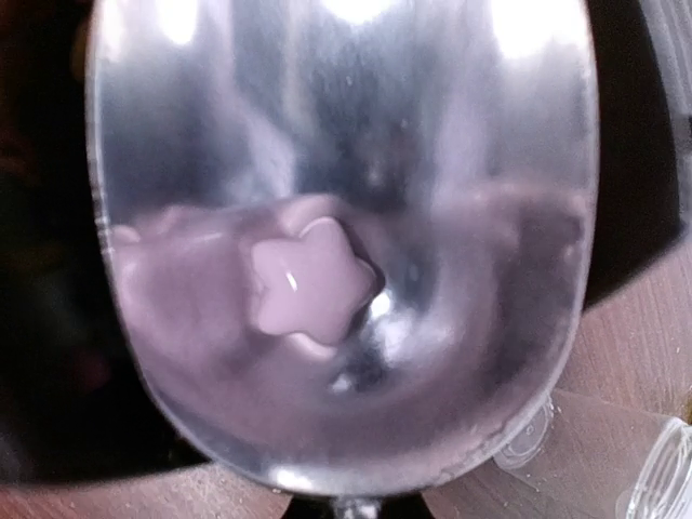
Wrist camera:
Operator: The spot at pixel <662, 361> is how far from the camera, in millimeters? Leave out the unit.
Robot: 295
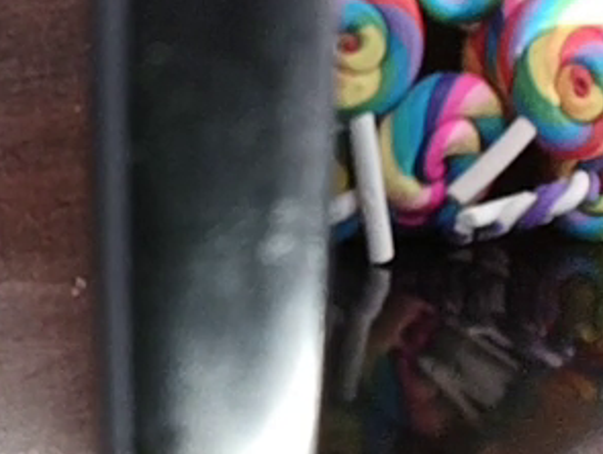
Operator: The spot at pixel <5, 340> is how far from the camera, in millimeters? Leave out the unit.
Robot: 151
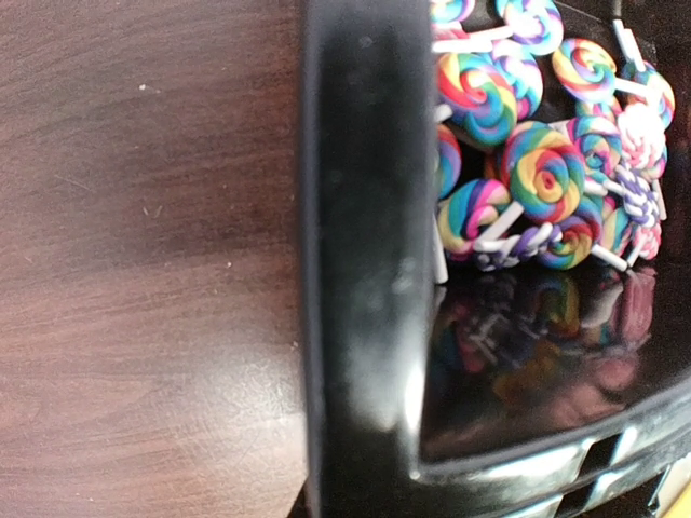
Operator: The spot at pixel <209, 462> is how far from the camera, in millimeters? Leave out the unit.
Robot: 170
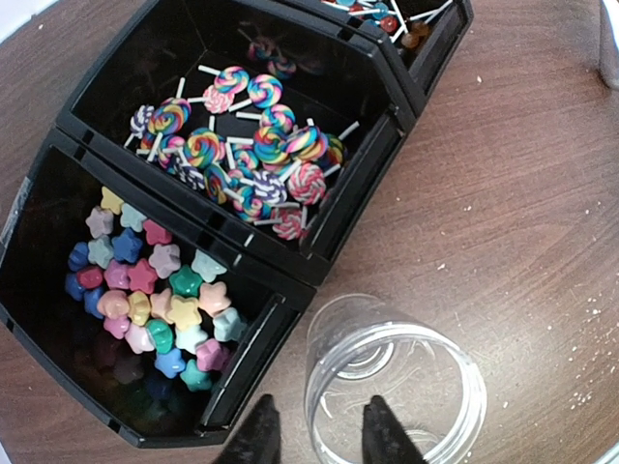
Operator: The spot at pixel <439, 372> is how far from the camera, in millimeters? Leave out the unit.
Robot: 212
